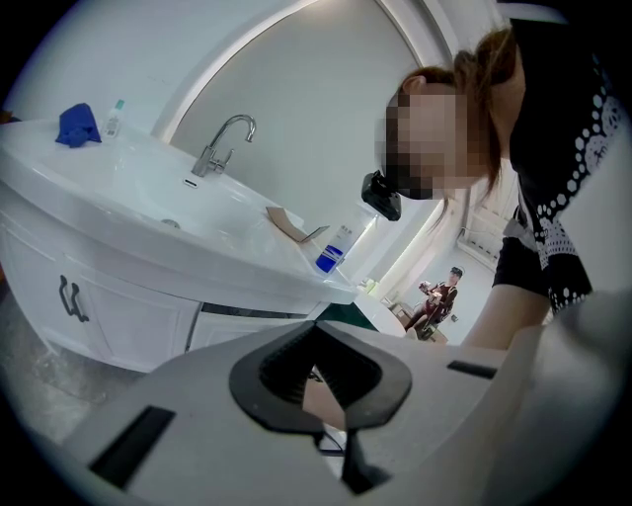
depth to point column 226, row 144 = 0.570 m
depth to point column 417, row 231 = 1.988 m
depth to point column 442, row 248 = 2.573 m
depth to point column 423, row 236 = 2.014 m
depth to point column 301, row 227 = 0.743 m
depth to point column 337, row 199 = 1.062 m
